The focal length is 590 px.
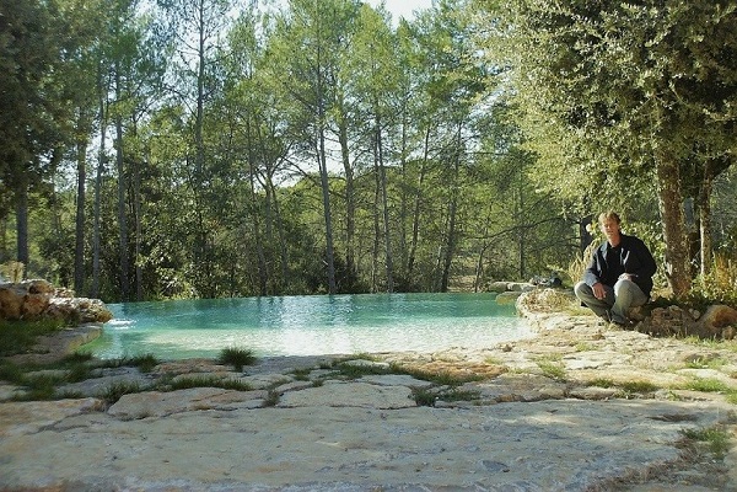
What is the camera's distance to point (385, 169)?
833 inches

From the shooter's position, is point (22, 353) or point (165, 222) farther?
point (165, 222)

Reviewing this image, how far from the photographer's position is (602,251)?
5566mm

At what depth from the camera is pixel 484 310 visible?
10.5m

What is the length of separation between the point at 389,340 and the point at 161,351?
8.12 feet

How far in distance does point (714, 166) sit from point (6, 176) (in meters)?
7.46

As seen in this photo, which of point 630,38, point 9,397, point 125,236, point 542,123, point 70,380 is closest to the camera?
point 9,397

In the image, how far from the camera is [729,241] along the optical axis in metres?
6.70

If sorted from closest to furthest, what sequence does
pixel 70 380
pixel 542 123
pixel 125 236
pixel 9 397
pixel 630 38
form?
pixel 9 397 < pixel 70 380 < pixel 630 38 < pixel 542 123 < pixel 125 236

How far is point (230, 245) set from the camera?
19.9m

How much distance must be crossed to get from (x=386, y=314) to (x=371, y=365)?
6407mm

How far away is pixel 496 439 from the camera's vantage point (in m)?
2.01

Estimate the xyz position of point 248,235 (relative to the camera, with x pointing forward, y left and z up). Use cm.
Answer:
(2052, 420, 37)

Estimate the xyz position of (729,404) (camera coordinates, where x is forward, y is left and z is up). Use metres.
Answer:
(2.46, -1.51, -0.66)

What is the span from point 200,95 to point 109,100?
2.69 m

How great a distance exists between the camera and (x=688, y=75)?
15.9 ft

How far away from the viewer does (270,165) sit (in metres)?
20.6

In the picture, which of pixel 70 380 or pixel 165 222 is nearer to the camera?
pixel 70 380

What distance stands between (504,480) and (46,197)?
6688 mm

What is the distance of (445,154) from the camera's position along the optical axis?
20.9 m

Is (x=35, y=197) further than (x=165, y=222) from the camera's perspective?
No

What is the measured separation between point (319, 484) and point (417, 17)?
769 inches

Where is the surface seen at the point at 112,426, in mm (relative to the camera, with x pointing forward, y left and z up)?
(2285, 1000, -703)
